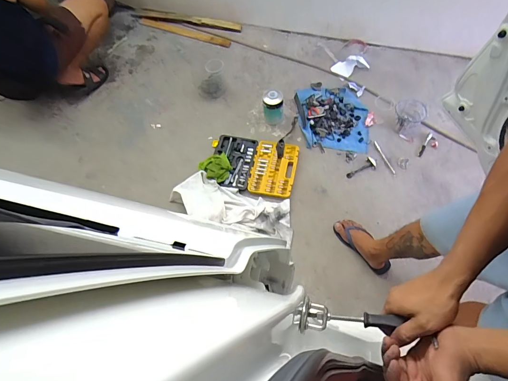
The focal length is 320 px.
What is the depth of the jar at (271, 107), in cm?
155.5
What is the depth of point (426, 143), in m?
1.50
